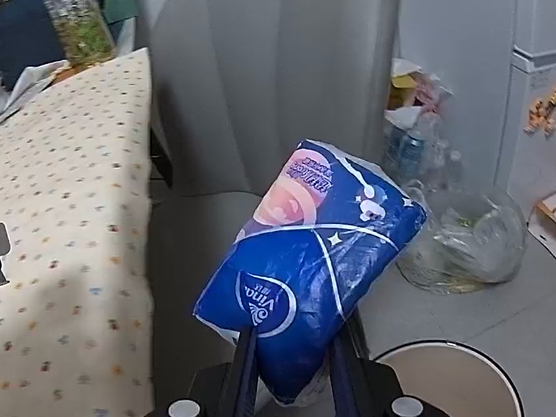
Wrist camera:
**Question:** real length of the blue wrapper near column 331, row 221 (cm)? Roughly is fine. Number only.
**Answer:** 6

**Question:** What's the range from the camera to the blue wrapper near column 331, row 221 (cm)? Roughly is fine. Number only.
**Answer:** 12

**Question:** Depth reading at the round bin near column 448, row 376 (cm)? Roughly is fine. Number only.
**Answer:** 54

